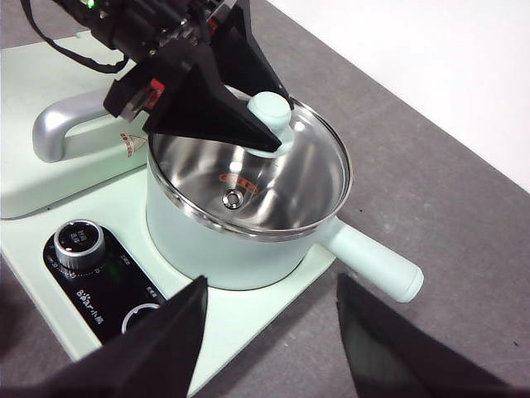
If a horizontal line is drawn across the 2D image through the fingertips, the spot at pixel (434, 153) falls above it.
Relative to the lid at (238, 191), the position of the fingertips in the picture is lower.
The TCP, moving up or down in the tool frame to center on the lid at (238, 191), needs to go 4.3 cm down.
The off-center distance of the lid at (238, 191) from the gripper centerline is 3.0 cm to the left.
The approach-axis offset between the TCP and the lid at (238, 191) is 20.8 cm.
